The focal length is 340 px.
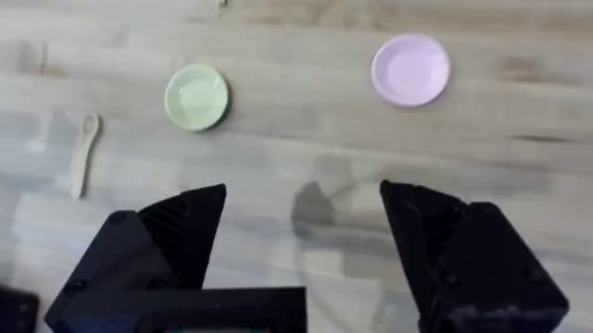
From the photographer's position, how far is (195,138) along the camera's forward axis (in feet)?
1.333

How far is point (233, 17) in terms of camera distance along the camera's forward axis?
40.9 cm

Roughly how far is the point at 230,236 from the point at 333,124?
17.4 cm

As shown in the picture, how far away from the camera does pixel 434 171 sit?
35.7 cm

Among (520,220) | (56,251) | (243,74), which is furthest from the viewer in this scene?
(56,251)

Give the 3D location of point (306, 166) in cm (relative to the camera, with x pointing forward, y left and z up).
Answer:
(38.1, -0.6, -0.5)

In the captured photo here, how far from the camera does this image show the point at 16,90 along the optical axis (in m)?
0.455

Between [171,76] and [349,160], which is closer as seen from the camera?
[349,160]

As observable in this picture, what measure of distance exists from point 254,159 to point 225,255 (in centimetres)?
11.6

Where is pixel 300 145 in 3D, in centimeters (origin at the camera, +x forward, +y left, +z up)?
(38.4, 0.0, 1.8)

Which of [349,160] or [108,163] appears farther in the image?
[108,163]

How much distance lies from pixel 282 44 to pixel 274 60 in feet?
0.067

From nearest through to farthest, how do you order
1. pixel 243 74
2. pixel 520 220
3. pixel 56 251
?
pixel 520 220 < pixel 243 74 < pixel 56 251

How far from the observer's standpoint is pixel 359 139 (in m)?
0.373

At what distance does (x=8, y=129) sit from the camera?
0.453 meters

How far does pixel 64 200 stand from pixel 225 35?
293 millimetres

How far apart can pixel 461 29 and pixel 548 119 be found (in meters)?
0.128

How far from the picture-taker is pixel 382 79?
1.204ft

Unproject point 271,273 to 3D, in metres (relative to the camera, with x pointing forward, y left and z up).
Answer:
(0.381, 0.032, -0.126)

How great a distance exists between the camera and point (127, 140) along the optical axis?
0.422 meters

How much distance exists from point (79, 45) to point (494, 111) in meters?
0.509

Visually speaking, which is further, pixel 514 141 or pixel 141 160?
pixel 141 160

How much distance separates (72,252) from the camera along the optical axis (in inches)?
16.78
